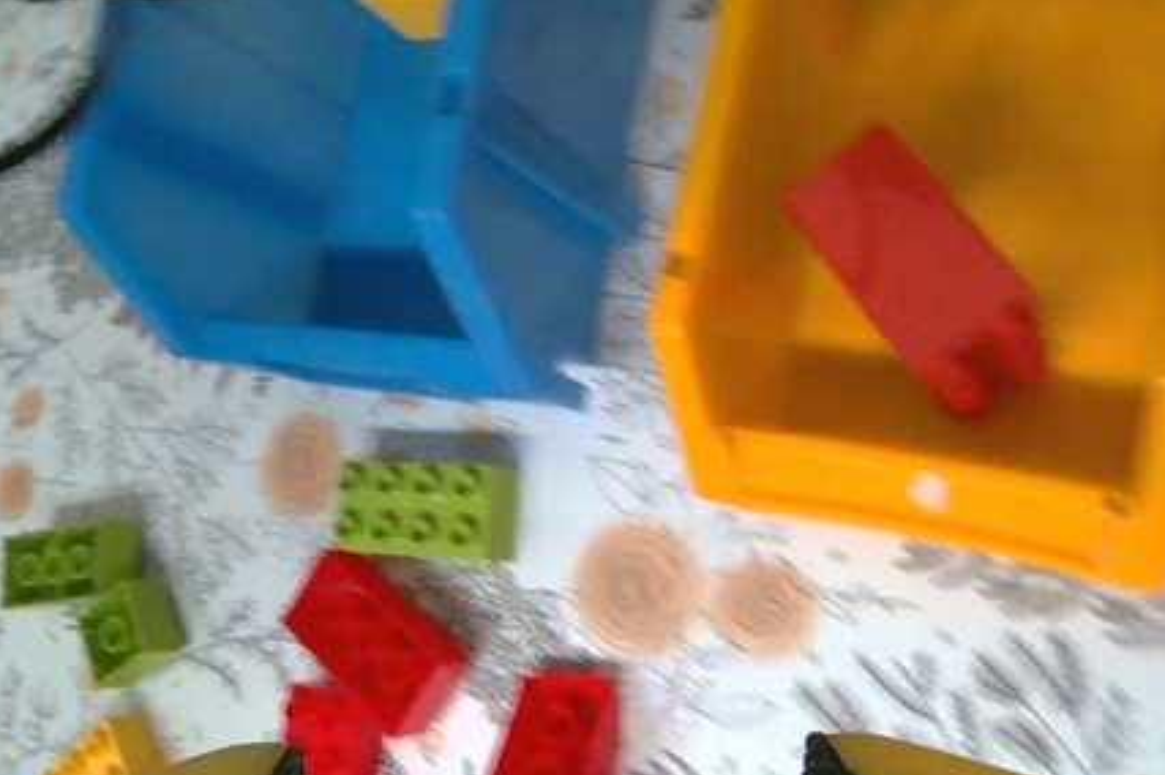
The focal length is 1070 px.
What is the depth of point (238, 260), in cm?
38.9
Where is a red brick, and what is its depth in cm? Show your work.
Position in the image: (918, 268)
Edge pixels: (873, 322), (981, 230)
Size in the image = √((981 - 873)² + (322 - 230)²) = 142 px
Real size ≈ 3.1 cm
Depth = focal length × real size / size in the image = 1070 × 3.1 / 142 = 23.4 cm
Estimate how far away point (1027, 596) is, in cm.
28.3
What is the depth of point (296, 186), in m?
0.409
